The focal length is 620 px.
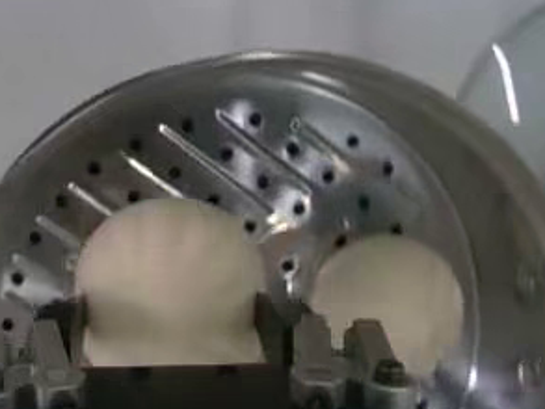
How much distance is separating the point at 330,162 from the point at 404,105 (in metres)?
0.05

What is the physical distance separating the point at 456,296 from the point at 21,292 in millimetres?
218

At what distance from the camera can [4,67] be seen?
41.1 cm

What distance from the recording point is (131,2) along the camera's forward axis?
1.409ft

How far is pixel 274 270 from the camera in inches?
13.39

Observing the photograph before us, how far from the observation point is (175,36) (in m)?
0.44

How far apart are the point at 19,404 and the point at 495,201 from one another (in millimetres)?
254

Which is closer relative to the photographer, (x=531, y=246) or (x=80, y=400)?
(x=80, y=400)

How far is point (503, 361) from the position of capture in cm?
36.1

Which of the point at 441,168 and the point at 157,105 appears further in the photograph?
the point at 441,168

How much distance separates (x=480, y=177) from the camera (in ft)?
1.06

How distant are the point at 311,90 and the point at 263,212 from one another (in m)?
0.07

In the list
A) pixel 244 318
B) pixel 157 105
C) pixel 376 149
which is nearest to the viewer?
pixel 244 318

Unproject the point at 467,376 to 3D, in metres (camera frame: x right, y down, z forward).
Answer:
(0.109, 0.098, 0.381)

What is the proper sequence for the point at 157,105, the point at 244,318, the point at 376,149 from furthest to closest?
1. the point at 376,149
2. the point at 157,105
3. the point at 244,318

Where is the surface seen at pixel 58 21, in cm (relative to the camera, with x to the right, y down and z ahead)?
(-15.3, -13.2, 41.6)

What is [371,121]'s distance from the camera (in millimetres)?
337

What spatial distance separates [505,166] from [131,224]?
0.17 metres

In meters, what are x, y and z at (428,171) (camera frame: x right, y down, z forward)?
(0.081, -0.018, 0.348)

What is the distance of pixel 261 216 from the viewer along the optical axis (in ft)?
1.09

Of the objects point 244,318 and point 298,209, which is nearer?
point 244,318

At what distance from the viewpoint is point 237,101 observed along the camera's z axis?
0.32 m

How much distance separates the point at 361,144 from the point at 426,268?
0.238ft
